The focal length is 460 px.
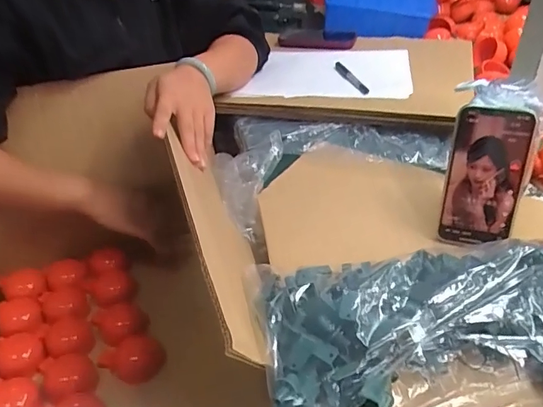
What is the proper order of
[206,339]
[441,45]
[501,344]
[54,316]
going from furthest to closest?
[441,45] > [206,339] > [54,316] > [501,344]

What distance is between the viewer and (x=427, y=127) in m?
0.672

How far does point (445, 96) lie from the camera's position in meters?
0.712

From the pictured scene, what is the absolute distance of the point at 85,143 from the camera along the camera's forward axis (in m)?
0.777

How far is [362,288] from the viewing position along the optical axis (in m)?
0.380

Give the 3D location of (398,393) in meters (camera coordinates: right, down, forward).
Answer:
(0.101, 0.152, 0.364)

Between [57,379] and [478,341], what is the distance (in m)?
0.515

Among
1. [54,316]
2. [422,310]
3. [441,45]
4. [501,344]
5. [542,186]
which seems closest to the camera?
[501,344]

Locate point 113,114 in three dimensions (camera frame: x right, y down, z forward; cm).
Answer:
(-27.1, -15.3, 78.4)

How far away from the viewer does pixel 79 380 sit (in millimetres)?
584

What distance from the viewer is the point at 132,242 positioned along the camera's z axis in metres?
0.704

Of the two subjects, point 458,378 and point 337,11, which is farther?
point 337,11

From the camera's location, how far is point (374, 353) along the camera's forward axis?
1.127 ft

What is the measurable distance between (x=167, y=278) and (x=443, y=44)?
73.6 centimetres

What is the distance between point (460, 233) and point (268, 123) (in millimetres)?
368

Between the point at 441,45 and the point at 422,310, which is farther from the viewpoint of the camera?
the point at 441,45

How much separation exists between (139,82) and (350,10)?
508mm

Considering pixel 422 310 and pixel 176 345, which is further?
pixel 176 345

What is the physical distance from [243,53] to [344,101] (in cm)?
21.1

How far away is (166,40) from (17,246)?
464 mm

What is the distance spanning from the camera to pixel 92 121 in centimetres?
76.9

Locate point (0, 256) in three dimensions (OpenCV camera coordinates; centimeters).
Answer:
(-43.3, 8.4, 72.9)

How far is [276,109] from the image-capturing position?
758 millimetres
